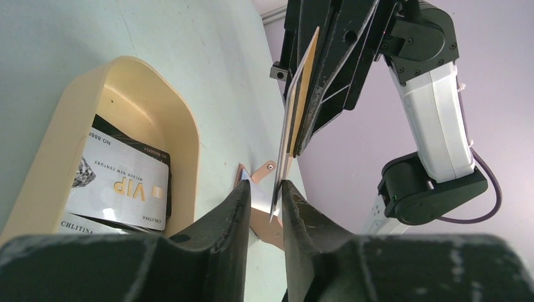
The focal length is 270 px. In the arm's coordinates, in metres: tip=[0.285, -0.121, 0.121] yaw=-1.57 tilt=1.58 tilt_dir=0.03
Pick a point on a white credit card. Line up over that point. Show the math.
White credit card: pixel (117, 194)
Going straight down, the gripper lands at: (130, 217)
Gap right in the picture ≈ -0.015 m
Gap up in the picture ≈ 0.008 m
Picture right, in the arm's axes = (cos(yaw), sin(yaw)) = (cos(-1.57), sin(-1.57)) = (0.001, -1.000)
Picture up, in the arm's axes = (-sin(yaw), cos(yaw)) = (1.000, 0.001)
Move = gap right × picture right + gap up × picture up = -0.015 × (0.001, -1.000) + 0.008 × (1.000, 0.001) = (0.008, 0.015) m
Target = tip + move = (0.285, -0.121) + (0.008, 0.015) = (0.293, -0.106) m
Distance to move = √(0.008² + 0.015²) = 0.017 m
Lined up before moving (within 0.02 m)? 0.017 < 0.02, so yes
